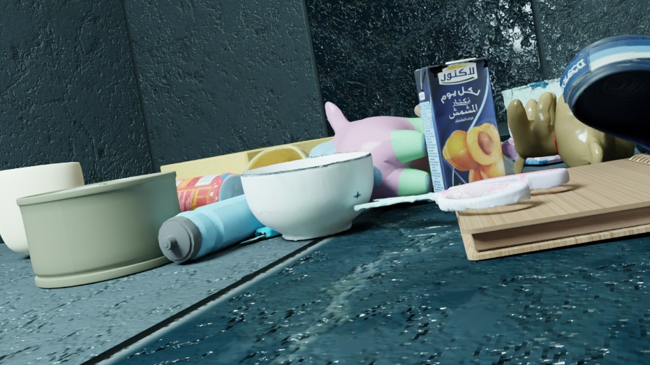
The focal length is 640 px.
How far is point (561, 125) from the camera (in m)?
0.596
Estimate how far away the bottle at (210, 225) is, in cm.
55.3
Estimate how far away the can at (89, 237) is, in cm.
55.1
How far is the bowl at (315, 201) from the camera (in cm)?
55.0
